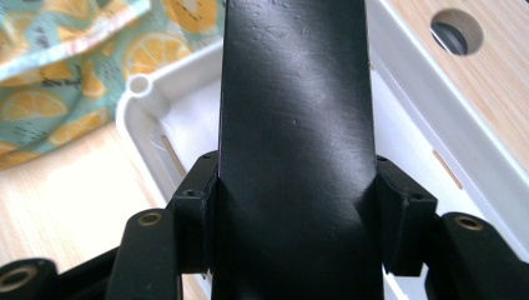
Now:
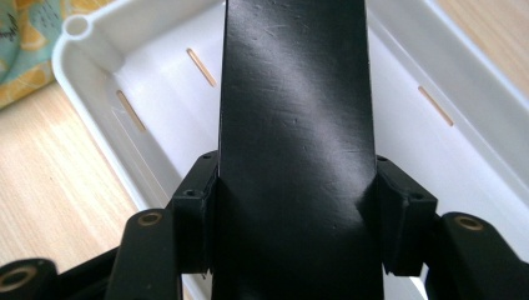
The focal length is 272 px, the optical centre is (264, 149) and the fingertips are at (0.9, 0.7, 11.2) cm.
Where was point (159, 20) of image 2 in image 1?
[205, 75]
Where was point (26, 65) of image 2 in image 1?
[86, 110]
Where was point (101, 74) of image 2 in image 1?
[150, 121]
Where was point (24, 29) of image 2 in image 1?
[87, 78]
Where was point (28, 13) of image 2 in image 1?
[92, 64]
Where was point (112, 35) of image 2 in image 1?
[165, 89]
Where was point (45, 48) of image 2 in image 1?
[105, 96]
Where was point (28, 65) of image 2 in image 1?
[87, 110]
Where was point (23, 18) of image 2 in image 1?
[86, 67]
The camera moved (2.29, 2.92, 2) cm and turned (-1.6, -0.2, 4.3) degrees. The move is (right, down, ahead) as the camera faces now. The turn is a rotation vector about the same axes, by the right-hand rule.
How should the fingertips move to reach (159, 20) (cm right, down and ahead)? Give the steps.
Match in image 1: (205, 75)
Lens distortion: small
Without the rotation = (205, 75) rotated by (1.6, 0.2, -4.3) degrees = (200, 71)
Disparity in y = 71 - 20 = 51 px
Pixels from centre = 71 - 149 = -78 px
Depth = (focal length * move down - pixels from centre * move ahead) / disparity = (272 * 2.92 - (-78) * 2) / 51 = (794.24 - (-156)) / 51 = 950.24 / 51 = 18.6 cm
Right of the camera = (x - centre x) * depth / focal length = (159 - 264) * 18.6 / 272 = -7.2 cm
Down from the camera = (y - centre y) * depth / focal length = (20 - 149) * 18.6 / 272 = -8.8 cm
From the fingertips = (right, down, depth) - fingertips = (-7.2, -8.8, 18.6) - (0.9, 0.7, 11.2) = (-8.1, -9.5, 7.4) cm
Between the fingers? no
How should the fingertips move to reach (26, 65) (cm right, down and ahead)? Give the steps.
Match in image 1: (86, 110)
Lens distortion: small
Without the rotation = (86, 110) rotated by (1.6, 0.2, -4.3) degrees = (84, 116)
Disparity in x = 84 - 26 = 58 px
Pixels from centre = 84 - 264 = -180 px
Depth = (focal length * move right - pixels from centre * move ahead) / disparity = (272 * 2.29 - (-180) * 2) / 58 = (622.88 - (-360)) / 58 = 982.88 / 58 = 16.9 cm
Right of the camera = (x - centre x) * depth / focal length = (26 - 264) * 16.9 / 272 = -14.8 cm
Down from the camera = (y - centre y) * depth / focal length = (65 - 149) * 16.9 / 272 = -5.2 cm
From the fingertips = (right, down, depth) - fingertips = (-14.8, -5.2, 16.9) - (0.9, 0.7, 11.2) = (-15.7, -5.9, 5.7) cm
Between the fingers? no
